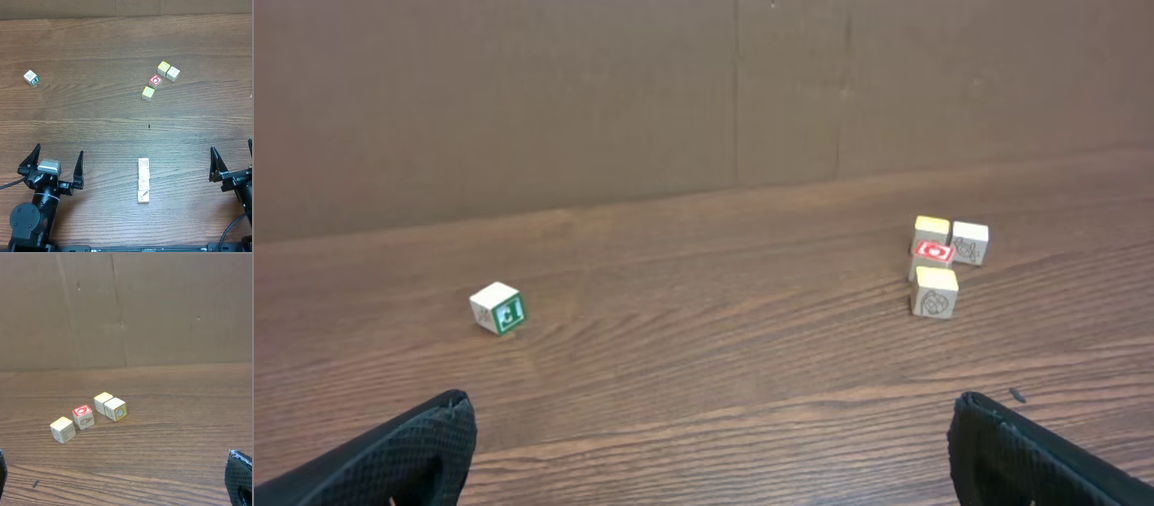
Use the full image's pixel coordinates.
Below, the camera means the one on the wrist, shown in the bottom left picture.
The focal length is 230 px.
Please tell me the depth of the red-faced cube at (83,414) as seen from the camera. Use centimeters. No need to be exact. Around 41 cm
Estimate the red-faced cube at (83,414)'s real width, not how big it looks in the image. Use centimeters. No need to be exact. Around 3 cm
